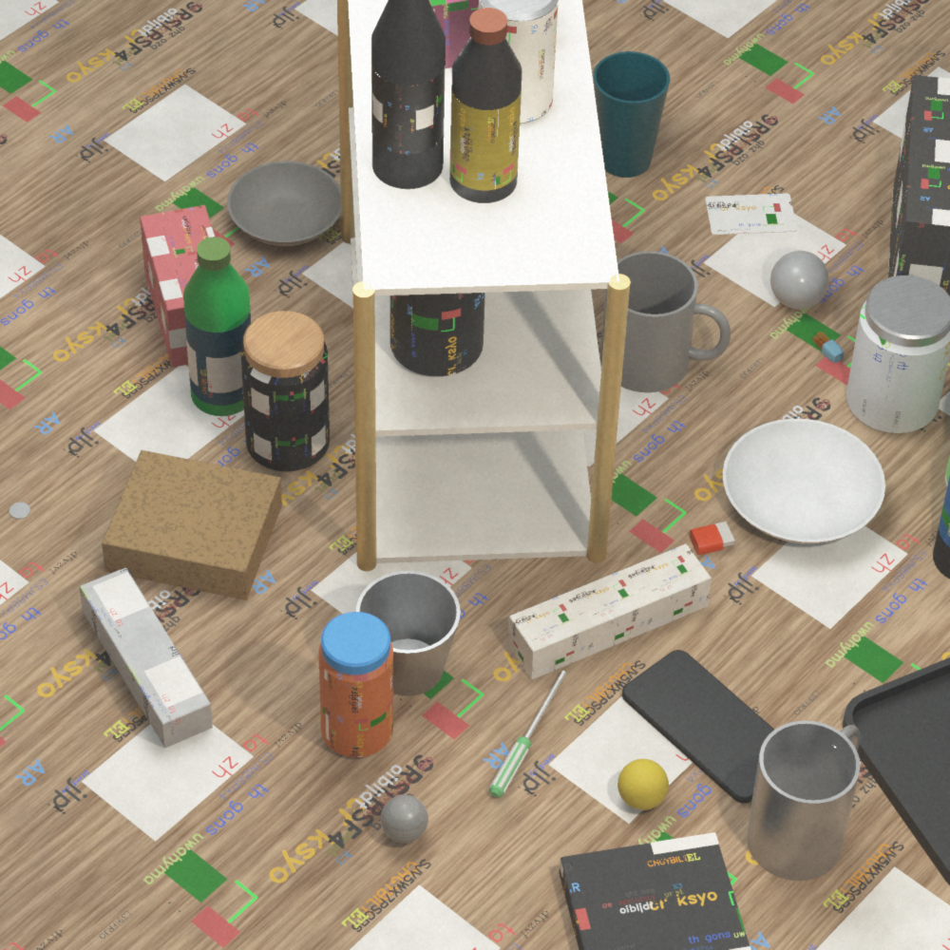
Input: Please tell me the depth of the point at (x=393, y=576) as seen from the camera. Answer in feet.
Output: 8.3
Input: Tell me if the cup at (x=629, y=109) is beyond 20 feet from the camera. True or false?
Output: false
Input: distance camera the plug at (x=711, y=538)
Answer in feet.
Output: 8.7
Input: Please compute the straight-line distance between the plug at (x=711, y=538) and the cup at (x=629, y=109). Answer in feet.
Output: 1.6
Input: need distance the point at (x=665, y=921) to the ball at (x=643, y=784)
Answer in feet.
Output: 0.4
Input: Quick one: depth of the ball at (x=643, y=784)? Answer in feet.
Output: 8.0
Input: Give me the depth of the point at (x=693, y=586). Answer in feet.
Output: 8.4
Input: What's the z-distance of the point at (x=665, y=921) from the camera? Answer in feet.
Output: 7.8
